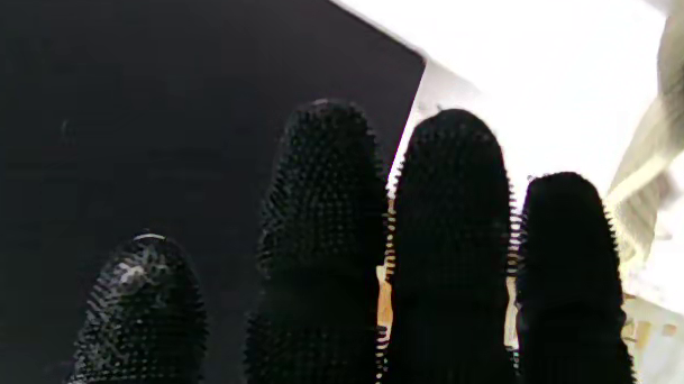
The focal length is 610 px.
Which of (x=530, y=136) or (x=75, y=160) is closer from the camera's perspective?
(x=75, y=160)

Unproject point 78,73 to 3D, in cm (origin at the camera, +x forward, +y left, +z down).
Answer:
(16.9, 6.6, -3.0)

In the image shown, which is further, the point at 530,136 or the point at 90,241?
the point at 530,136

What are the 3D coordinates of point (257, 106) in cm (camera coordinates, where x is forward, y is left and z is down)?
(19.2, 2.4, -2.5)

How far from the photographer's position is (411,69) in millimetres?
216

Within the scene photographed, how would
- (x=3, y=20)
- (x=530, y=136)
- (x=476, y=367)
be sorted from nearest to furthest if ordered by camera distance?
(x=476, y=367), (x=3, y=20), (x=530, y=136)

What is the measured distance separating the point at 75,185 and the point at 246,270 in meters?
0.05

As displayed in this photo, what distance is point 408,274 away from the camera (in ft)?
0.29

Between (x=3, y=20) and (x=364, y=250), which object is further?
(x=3, y=20)

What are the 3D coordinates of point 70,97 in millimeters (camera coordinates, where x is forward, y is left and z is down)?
(169, 68, -24)

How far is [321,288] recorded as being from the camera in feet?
0.29

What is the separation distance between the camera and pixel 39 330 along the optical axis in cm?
16.9

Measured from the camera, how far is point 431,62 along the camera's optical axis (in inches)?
8.78

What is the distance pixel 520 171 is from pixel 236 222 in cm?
18.7

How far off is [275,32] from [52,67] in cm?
6.1

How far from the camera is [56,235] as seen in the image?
169mm

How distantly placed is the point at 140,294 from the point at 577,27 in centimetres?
12.5

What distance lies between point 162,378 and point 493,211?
63 mm

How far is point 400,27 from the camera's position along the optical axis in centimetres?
20.2

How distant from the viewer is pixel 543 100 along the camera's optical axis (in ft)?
0.71

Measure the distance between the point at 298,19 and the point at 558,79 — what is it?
8.5 cm

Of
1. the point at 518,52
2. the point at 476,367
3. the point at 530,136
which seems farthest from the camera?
the point at 530,136

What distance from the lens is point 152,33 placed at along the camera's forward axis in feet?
0.58
